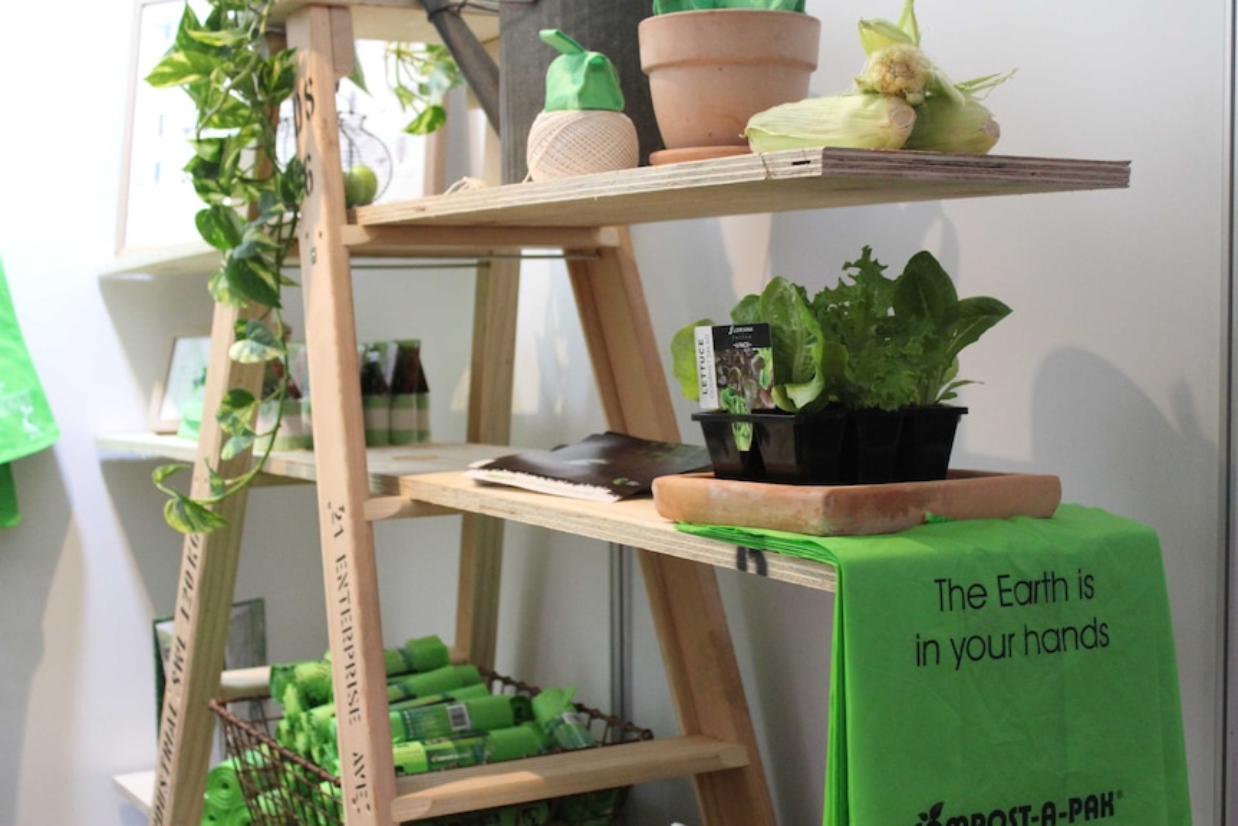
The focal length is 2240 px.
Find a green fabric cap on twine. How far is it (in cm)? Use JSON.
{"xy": [579, 78], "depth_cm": 238.5}
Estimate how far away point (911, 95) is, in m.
2.05
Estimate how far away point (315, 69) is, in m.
2.78
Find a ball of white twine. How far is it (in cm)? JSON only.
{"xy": [580, 144], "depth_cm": 237.7}
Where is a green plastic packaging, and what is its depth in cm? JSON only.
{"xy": [467, 750], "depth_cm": 293.0}
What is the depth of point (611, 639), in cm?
332.8
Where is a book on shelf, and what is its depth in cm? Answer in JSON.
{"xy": [592, 466], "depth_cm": 254.5}
